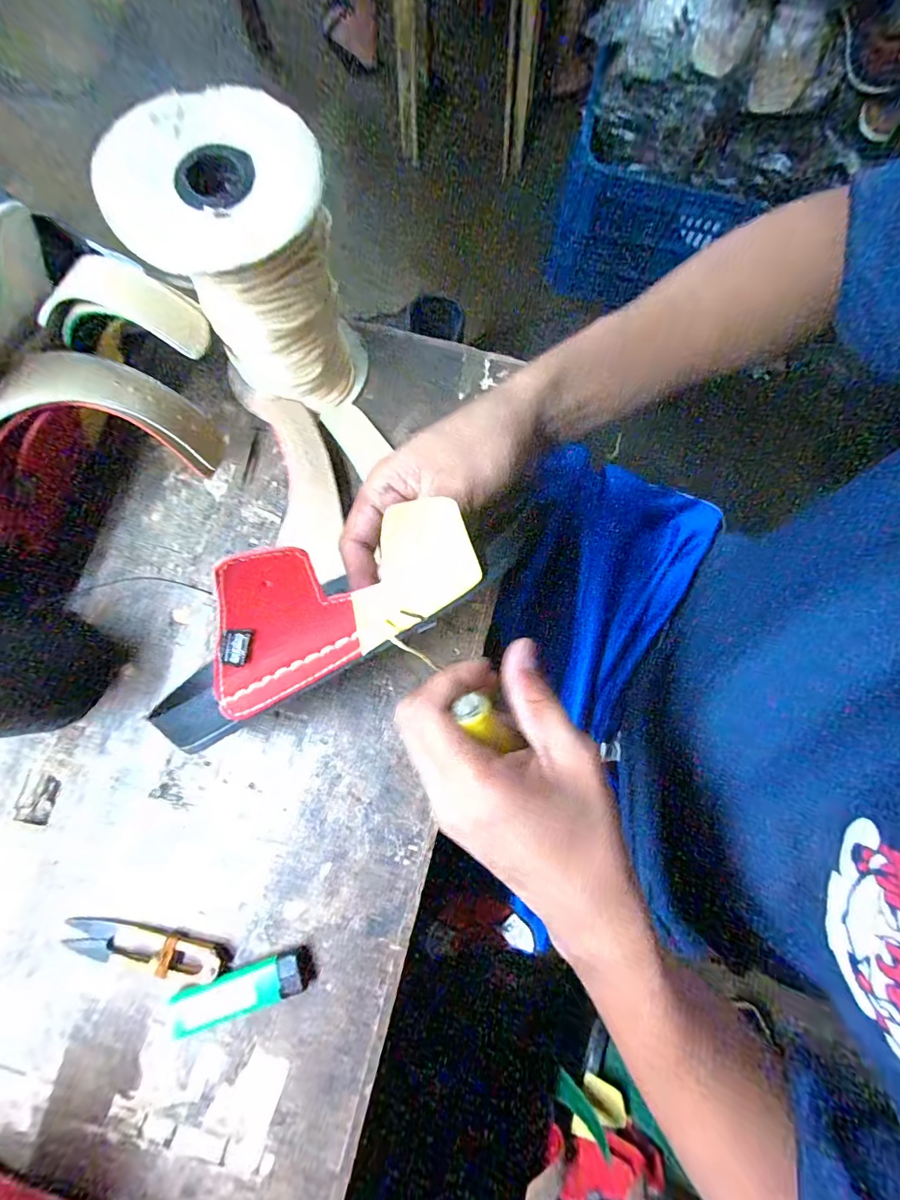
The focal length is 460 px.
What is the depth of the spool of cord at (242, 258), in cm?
28.5
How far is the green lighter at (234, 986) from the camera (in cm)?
27.7
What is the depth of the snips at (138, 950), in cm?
28.1
